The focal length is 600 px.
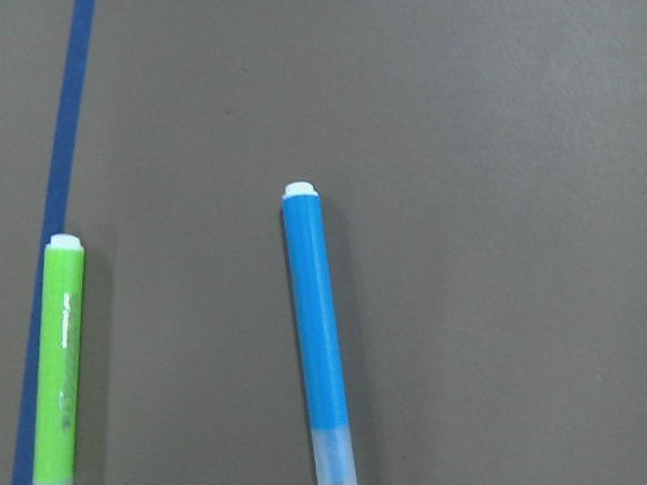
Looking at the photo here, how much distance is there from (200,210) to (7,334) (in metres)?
0.10

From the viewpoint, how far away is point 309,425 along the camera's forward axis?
9.83 inches

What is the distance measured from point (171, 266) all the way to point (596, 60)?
204 mm

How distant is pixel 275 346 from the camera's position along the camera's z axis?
0.838 ft

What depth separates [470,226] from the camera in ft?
0.82

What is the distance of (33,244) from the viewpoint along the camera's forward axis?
274 millimetres

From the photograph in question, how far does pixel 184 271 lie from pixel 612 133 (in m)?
0.19

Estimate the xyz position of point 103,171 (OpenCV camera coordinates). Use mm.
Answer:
(-98, -32, 274)

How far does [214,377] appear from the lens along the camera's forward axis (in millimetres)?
257

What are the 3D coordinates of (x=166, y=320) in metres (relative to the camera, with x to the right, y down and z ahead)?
(-0.067, 0.033, 0.263)

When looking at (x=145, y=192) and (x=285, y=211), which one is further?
(x=145, y=192)

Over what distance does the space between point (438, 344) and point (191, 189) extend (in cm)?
12.6

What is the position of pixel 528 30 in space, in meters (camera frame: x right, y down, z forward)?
(0.090, -0.093, 0.257)

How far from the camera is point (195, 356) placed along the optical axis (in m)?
0.26

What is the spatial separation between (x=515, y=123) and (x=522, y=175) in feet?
0.07

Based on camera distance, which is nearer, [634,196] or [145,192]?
[634,196]

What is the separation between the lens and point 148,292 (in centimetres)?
26.5

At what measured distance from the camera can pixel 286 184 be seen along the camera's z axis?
0.862ft

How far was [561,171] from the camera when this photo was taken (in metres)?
0.25

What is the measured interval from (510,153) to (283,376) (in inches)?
5.29
